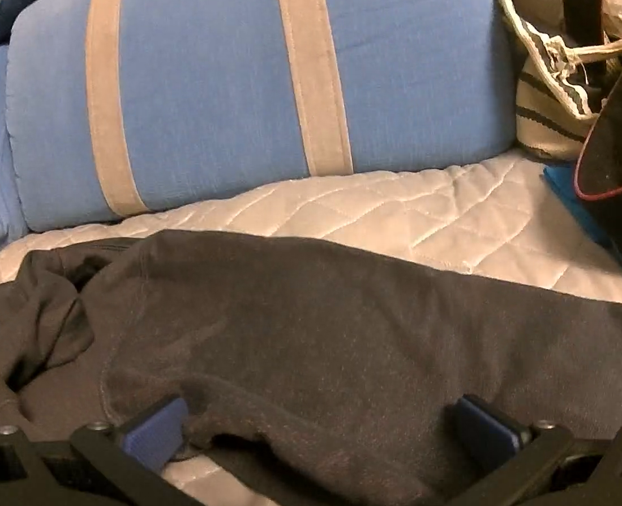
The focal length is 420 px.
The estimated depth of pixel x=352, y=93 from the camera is 14.1 inches.
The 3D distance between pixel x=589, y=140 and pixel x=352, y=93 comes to 8.0 inches.
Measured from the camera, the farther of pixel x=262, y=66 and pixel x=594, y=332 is pixel x=262, y=66.
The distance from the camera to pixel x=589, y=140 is 9.5 inches.
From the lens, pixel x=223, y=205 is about 13.9 inches away.
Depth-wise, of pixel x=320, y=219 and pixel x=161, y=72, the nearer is pixel x=320, y=219.
